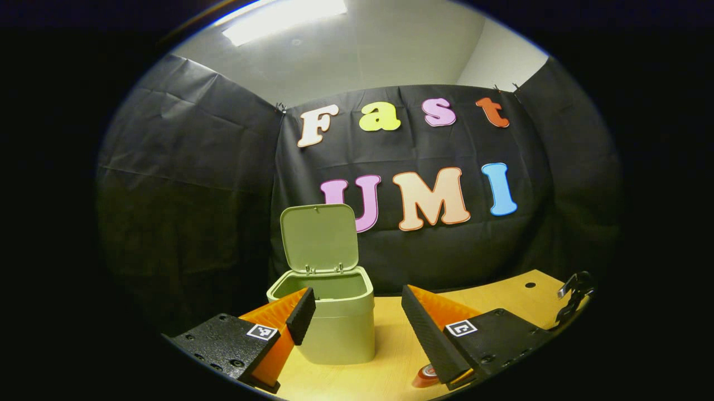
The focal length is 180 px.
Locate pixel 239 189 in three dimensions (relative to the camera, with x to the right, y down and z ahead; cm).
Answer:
(-55.0, -7.1, 69.5)

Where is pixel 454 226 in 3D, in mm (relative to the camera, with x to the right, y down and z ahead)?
(425, 118, 672)

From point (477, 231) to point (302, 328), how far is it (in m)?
0.79

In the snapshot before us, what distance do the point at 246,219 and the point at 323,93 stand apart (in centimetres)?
151.4

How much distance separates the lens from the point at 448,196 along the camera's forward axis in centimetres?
69.8

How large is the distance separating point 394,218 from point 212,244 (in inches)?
31.06

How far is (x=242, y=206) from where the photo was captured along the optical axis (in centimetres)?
70.9

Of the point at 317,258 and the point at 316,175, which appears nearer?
the point at 317,258

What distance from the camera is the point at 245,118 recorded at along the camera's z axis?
712mm

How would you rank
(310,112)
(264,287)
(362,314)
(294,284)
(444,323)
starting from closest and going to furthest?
(444,323)
(362,314)
(294,284)
(264,287)
(310,112)

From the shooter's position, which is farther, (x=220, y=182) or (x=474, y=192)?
(x=474, y=192)

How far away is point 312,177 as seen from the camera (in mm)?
884

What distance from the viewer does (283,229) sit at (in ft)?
1.31

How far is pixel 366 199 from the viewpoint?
78.9cm

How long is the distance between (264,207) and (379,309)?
789mm

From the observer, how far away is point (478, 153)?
670 millimetres

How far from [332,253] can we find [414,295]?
326mm

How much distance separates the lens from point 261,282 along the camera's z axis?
0.76 meters

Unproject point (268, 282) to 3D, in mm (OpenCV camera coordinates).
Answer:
(-496, 510, 808)

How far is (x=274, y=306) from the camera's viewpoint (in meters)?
0.09

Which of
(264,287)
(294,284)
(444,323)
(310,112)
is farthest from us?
(310,112)

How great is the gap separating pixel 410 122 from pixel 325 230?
759 mm

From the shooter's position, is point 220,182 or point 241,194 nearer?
point 220,182
